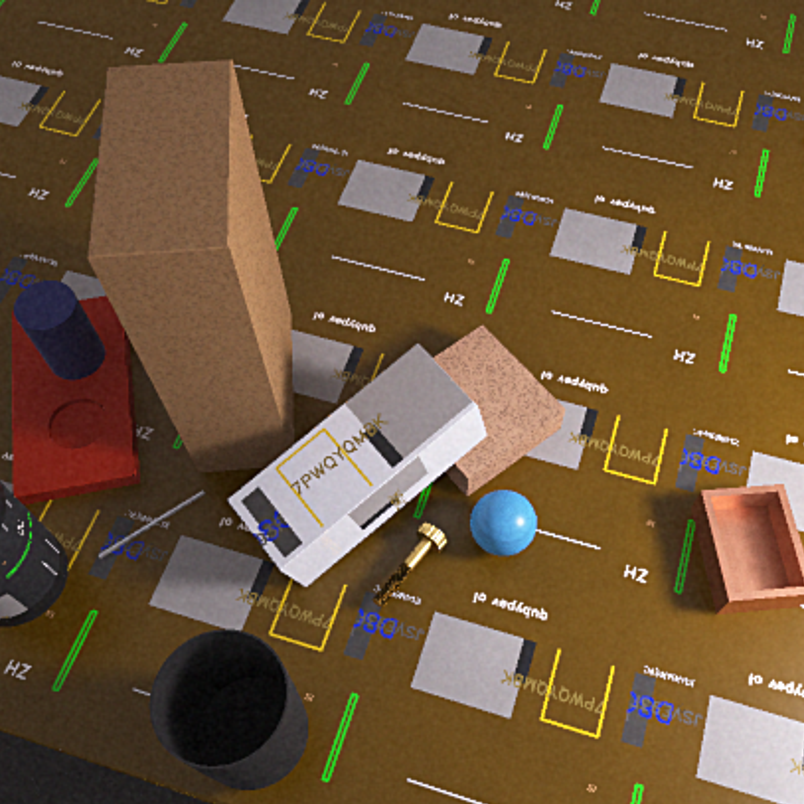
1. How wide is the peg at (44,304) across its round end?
38 mm
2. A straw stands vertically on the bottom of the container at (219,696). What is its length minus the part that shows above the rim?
87 mm
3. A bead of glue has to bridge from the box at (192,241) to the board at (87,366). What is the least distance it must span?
38 mm
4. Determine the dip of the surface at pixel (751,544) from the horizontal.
0 deg
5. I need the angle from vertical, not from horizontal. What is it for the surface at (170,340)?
0 deg
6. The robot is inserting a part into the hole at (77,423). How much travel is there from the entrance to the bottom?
5 mm
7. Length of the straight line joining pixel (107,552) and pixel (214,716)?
125 mm
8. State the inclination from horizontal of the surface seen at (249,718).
0 deg
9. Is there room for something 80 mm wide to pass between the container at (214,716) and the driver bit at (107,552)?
yes
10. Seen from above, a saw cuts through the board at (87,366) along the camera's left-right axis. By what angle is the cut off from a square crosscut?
9 deg
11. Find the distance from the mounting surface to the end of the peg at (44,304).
57 mm
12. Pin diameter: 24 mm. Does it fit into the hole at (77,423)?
yes
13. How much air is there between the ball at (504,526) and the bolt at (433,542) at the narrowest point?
16 mm
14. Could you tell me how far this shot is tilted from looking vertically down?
31 deg
